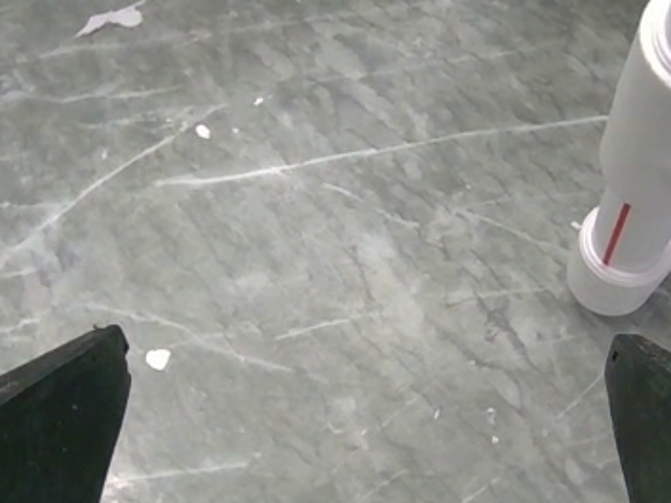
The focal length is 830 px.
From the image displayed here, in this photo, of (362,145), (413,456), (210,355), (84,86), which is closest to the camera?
(413,456)

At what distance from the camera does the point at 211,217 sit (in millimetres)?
366

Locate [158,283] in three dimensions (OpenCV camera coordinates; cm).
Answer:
(-7.5, 1.4, 35.8)

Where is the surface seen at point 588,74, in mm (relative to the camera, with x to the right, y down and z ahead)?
(114, -80, 365)

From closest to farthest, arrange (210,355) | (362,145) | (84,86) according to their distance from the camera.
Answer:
(210,355) → (362,145) → (84,86)

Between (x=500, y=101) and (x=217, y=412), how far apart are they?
18.2 centimetres

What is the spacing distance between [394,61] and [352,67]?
2.0cm

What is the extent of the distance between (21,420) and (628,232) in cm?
18.9

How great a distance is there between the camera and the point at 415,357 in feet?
1.081

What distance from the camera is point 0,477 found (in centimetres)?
10.8

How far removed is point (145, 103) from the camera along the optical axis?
39.3 cm

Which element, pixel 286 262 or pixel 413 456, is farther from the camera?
pixel 286 262

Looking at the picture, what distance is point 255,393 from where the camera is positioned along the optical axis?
33.4cm

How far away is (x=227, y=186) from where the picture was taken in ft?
1.216

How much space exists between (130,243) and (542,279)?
178 millimetres

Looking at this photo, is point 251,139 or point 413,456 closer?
point 413,456

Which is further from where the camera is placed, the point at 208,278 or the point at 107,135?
the point at 107,135

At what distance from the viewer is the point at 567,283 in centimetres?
33.1

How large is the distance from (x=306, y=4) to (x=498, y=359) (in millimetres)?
196

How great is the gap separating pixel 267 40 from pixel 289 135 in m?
0.054

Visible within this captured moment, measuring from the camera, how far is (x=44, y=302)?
0.363 meters

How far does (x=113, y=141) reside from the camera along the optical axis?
1.274 feet

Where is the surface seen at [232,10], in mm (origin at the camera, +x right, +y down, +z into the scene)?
(-50, -118, 406)
